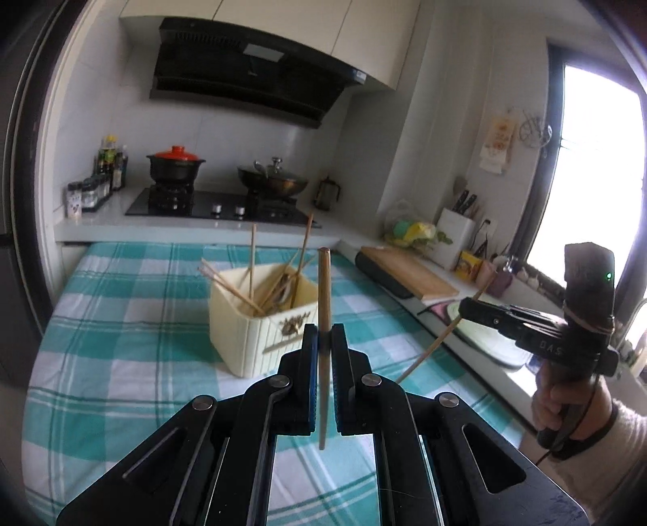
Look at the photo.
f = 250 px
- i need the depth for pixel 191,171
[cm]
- approximately 81.7 cm
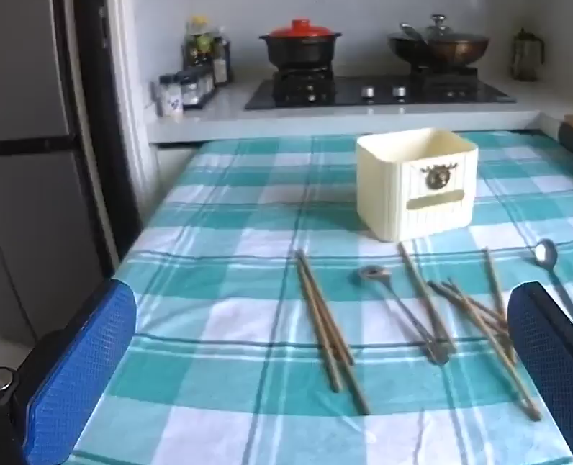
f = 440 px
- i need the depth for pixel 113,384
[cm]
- approximately 42.0 cm
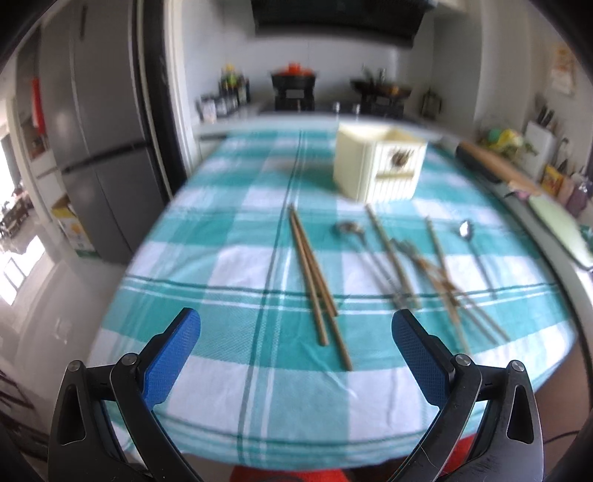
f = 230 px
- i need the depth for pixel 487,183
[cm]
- approximately 51.8 cm
